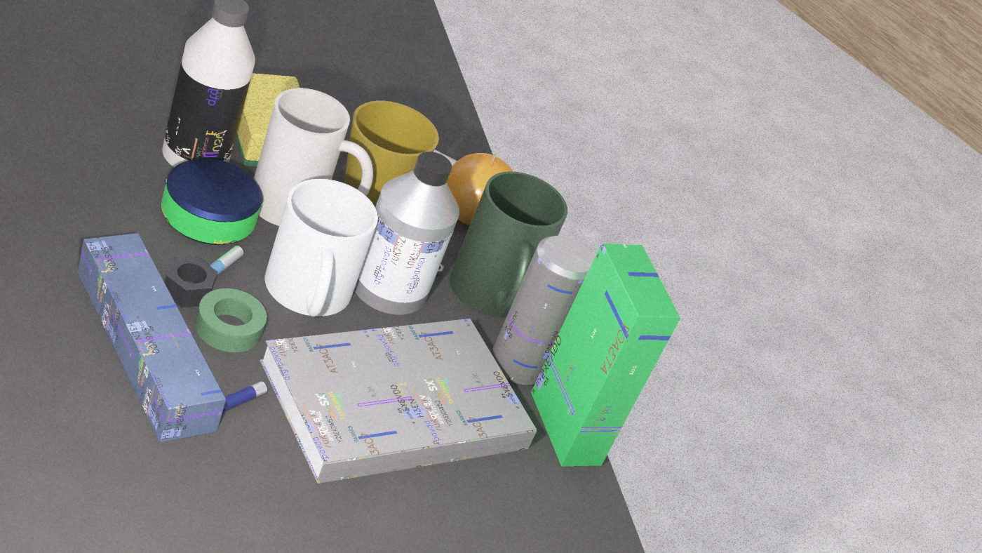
Prompt: What's the z-distance of the can at (211, 201) from the camera?
Response: 1.32 meters from the camera.

Prompt: Would the nut at (191, 274) make it through a 0.02 meters-wide passage?
Response: no

Prompt: Do you know how wide the can at (211, 201) is?
Response: The can at (211, 201): about 0.08 meters.

Prompt: Estimate the distance that separates the nut at (191, 274) and the bottle at (211, 88).
Response: ~0.17 meters

